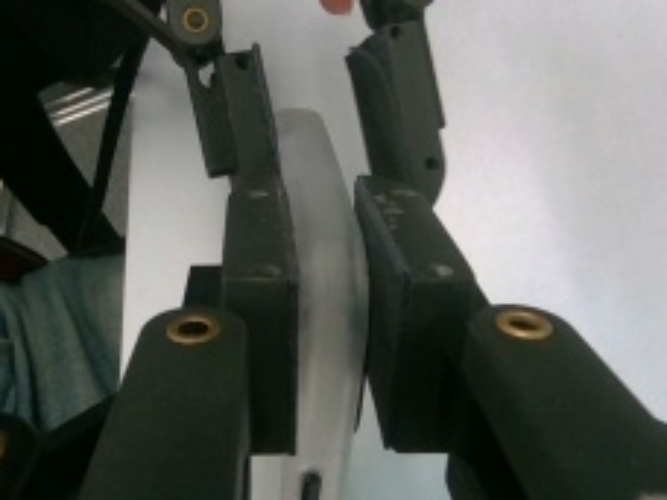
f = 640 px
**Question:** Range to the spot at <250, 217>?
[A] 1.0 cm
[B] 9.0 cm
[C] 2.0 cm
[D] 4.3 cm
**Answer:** [B]

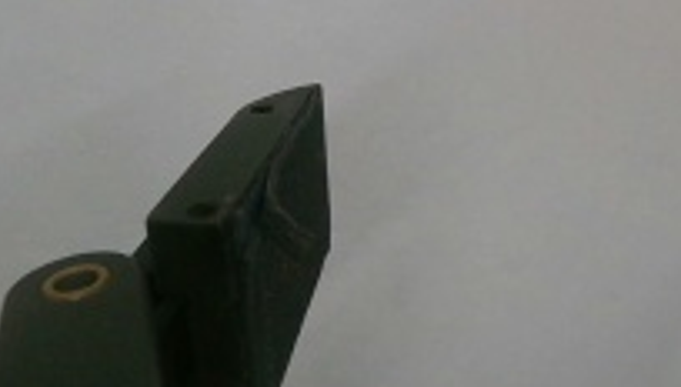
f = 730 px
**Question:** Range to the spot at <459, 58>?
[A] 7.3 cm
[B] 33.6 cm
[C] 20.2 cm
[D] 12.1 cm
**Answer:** [C]

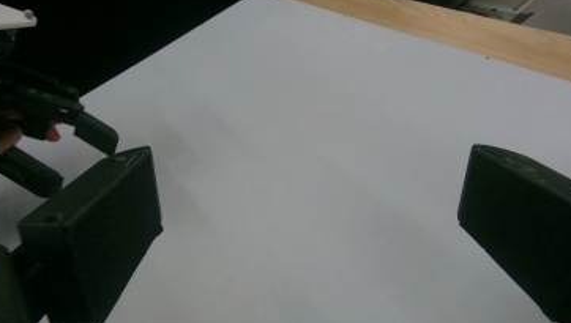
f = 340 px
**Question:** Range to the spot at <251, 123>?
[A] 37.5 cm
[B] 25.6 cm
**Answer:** [A]

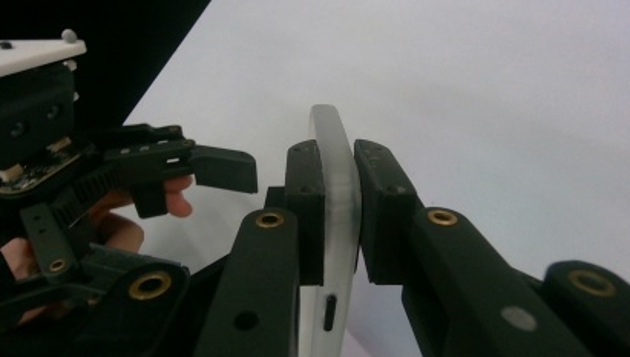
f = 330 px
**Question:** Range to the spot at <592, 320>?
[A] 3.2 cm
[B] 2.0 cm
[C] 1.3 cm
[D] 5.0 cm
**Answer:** [D]

